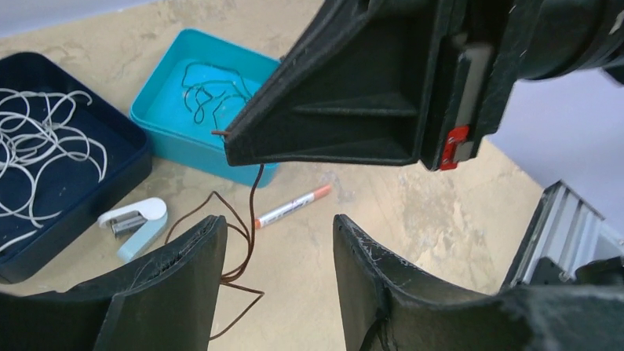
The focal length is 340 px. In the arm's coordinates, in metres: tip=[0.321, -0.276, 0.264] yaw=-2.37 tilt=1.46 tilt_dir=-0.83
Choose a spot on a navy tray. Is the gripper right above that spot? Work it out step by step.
Navy tray: at (23, 68)
Going straight down, the gripper lands at: (218, 326)
Error right in the picture ≈ -0.260 m
Error up in the picture ≈ 0.246 m
Picture right, in the arm's axes = (cos(yaw), sin(yaw)) = (cos(-2.37), sin(-2.37)) = (-0.717, -0.697)
Picture up, in the arm's axes = (-sin(yaw), cos(yaw)) = (0.697, -0.717)
Move = error right * picture right + error up * picture up = -0.260 * (-0.717, -0.697) + 0.246 * (0.697, -0.717) = (0.358, 0.005) m
Goal = tip + move = (0.321, -0.276) + (0.358, 0.005) = (0.679, -0.271) m
Length of the move = sqrt(0.358^2 + 0.005^2) = 0.358 m
Lined up (within 0.02 m)? 0.358 >= 0.02, so no
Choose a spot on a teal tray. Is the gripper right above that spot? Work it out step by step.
Teal tray: at (209, 74)
Going straight down, the gripper lands at: (218, 326)
Error right in the picture ≈ -0.062 m
Error up in the picture ≈ 0.348 m
Picture right, in the arm's axes = (cos(yaw), sin(yaw)) = (cos(-2.37), sin(-2.37)) = (-0.717, -0.697)
Picture up, in the arm's axes = (-sin(yaw), cos(yaw)) = (0.697, -0.717)
Move = error right * picture right + error up * picture up = -0.062 * (-0.717, -0.697) + 0.348 * (0.697, -0.717) = (0.287, -0.206) m
Goal = tip + move = (0.321, -0.276) + (0.287, -0.206) = (0.608, -0.482) m
Length of the move = sqrt(0.287^2 + (-0.206)^2) = 0.353 m
Lined up (within 0.02 m)? 0.353 >= 0.02, so no
